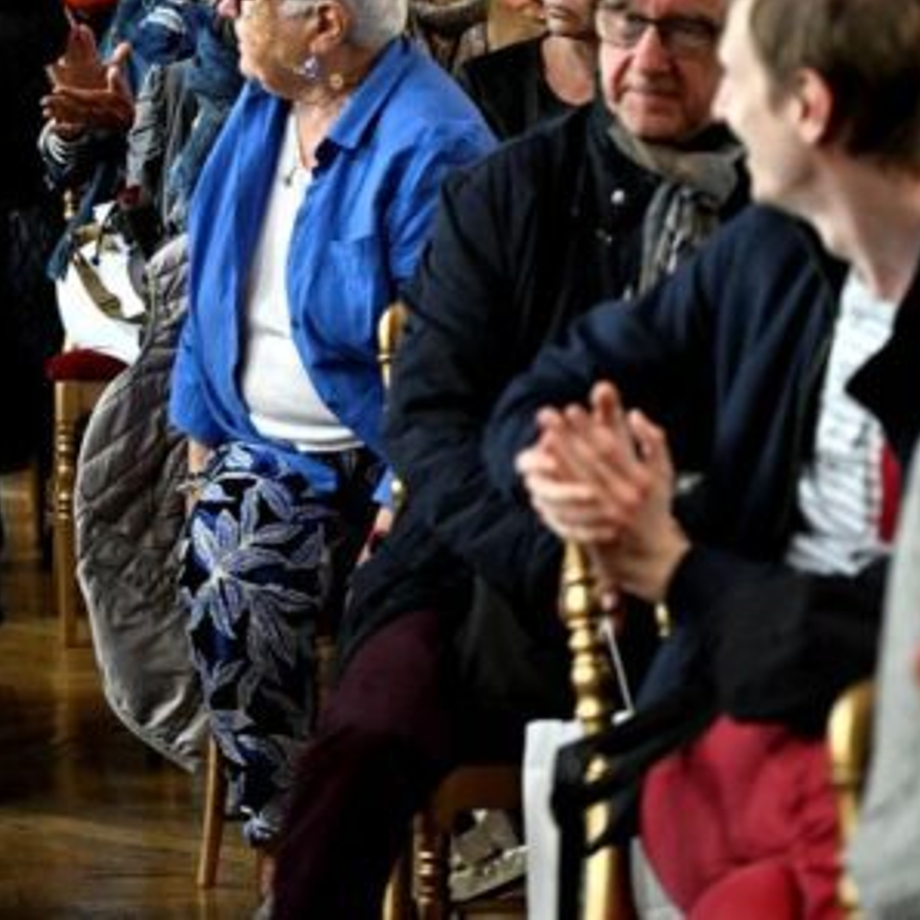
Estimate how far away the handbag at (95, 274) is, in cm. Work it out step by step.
Opposite edges: (112, 202), (115, 362)
Physical span ~ 25.2 cm
Span in the image = sqrt((115 - 112)**2 + (362 - 202)**2) = 160 px
Focal length ~ 4170 px
Depth = focal length * physical span / span in the image = 4170 * 25.2 / 160 = 656.8 cm
